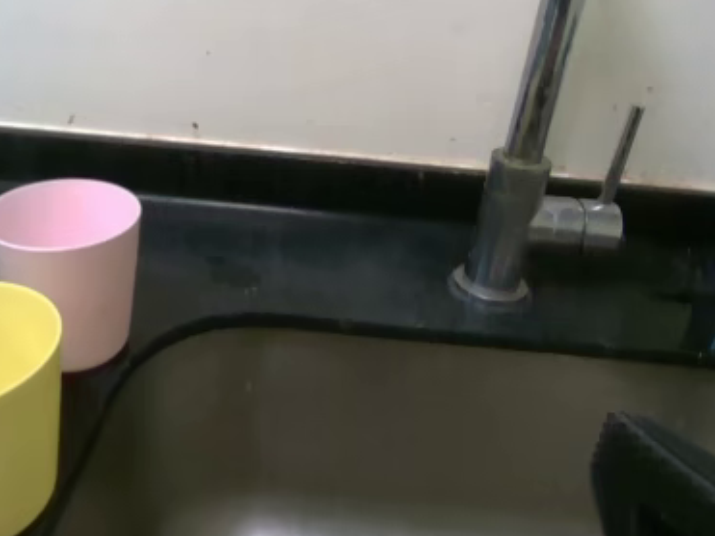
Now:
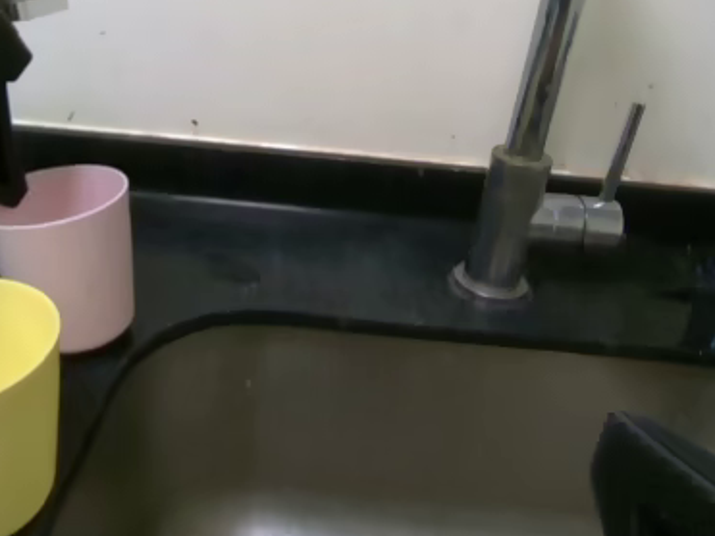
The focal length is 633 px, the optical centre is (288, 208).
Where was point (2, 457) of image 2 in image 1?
[3, 461]
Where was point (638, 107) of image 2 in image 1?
[637, 109]
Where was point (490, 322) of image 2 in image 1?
[490, 325]
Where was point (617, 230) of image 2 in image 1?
[617, 233]
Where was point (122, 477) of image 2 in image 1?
[122, 479]
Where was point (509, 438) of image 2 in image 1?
[509, 440]
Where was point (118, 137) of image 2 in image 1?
[117, 141]
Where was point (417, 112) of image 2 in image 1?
[416, 115]
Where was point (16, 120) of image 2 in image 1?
[16, 124]
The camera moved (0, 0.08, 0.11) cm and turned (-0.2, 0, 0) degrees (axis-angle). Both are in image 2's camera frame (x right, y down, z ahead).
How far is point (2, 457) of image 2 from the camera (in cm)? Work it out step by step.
Match in image 1: (3, 461)
Lens distortion: small
Corrected for the turn = (3, 461) rotated by (0.2, 0, 0) degrees = (3, 458)
Shift in x = 3 - 2 = 1 px, too small to triangulate
Depth ≈ 21.7 cm
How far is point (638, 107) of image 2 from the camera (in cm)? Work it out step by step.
Match in image 1: (637, 109)
Lens distortion: small
Corrected for the turn = (637, 109) rotated by (0.2, 0, 0) degrees = (637, 107)
Shift in x = 637 - 638 = -1 px, too small to triangulate
Depth ≈ 38.5 cm
